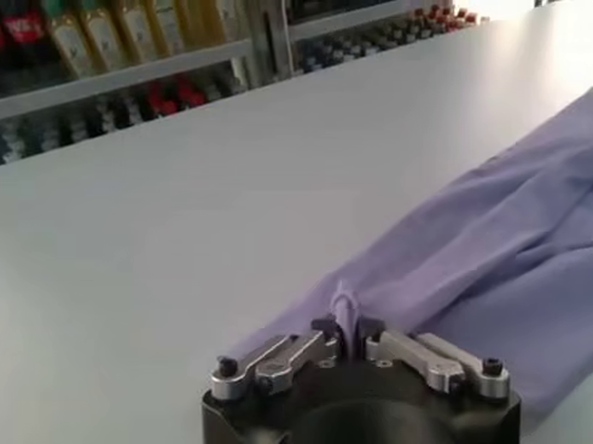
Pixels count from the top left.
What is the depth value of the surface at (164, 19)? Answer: Its depth is about 0.961 metres.
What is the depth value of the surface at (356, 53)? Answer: Its depth is about 1.268 metres.
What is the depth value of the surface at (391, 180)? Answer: Its depth is about 0.397 metres.
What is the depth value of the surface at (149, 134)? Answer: Its depth is about 0.530 metres.
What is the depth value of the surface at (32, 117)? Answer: Its depth is about 1.117 metres.
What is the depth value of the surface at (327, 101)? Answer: Its depth is about 0.548 metres.
